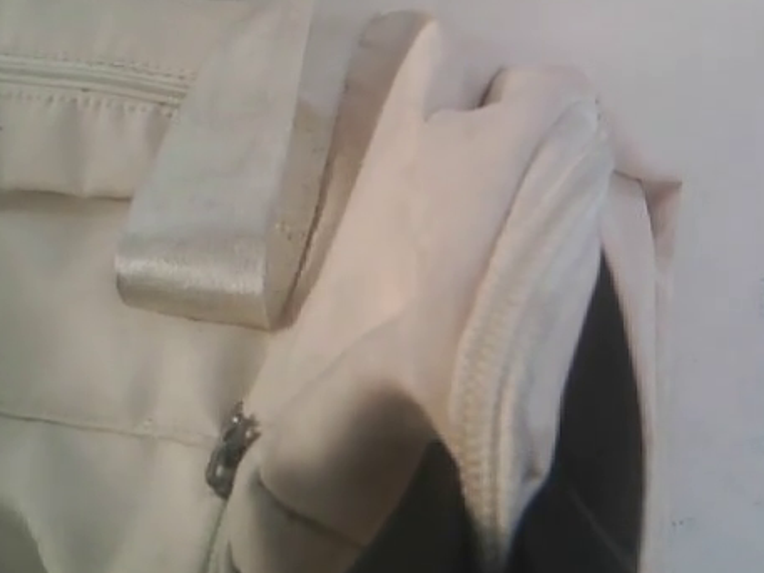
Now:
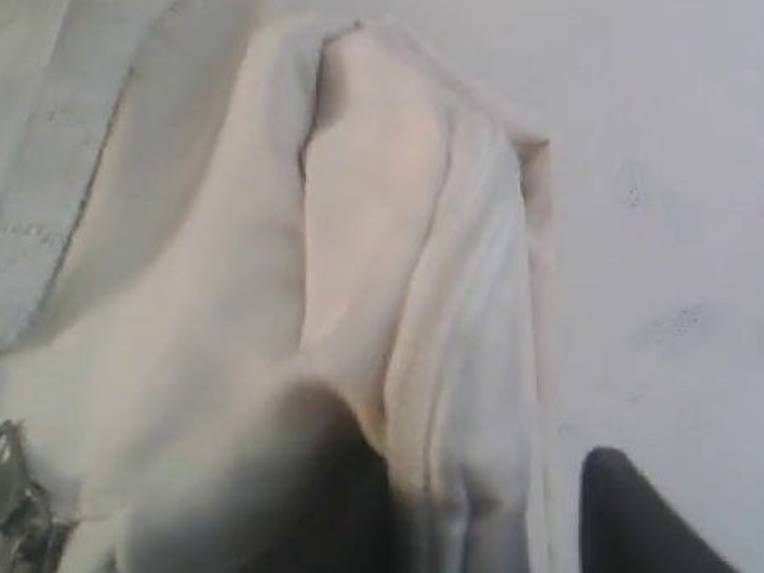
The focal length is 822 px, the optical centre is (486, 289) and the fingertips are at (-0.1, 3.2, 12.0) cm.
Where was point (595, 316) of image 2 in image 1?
[725, 416]
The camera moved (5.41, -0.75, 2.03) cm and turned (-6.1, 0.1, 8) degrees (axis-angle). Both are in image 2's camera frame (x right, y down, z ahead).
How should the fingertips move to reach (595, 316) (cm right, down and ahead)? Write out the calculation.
In image 1: (725, 416)
Lens distortion: small
Corrected for the turn = (725, 416) rotated by (6.1, -0.1, -8) degrees = (731, 294)
Parallax in x = 731 − 595 = 136 px
Pixels from centre = 731 − 486 = 245 px
Depth = (focal length × move right − pixels from centre × move ahead) / parallax = (822 × 5.41 − 245 × 2.03) / 136 = (4447.02 − 497.35) / 136 = 3949.67 / 136 = 29.0 cm
Right of the camera = (x − centre x) × depth / focal length = (595 − 486) × 29.0 / 822 = 3.8 cm
Down from the camera = (y − centre y) × depth / focal length = (316 − 289) × 29.0 / 822 = 1.0 cm
From the fingertips = (right, down, depth) − fingertips = (3.8, 1.0, 29.0) − (-0.1, 3.2, 12.0) = (3.9, -2.2, 17.0) cm
Between the fingers? no
